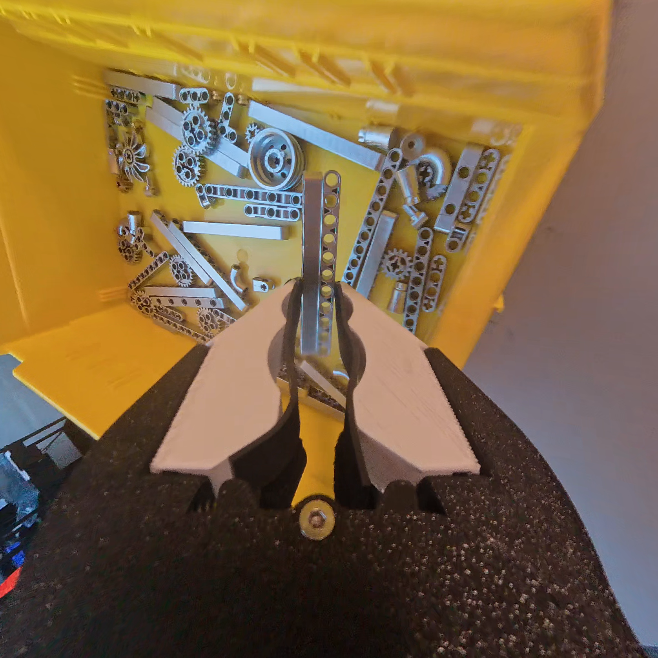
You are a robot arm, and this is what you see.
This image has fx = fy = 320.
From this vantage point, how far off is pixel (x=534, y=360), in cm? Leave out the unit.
16.6
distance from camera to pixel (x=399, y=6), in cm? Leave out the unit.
6.1
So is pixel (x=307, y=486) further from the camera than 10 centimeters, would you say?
Yep
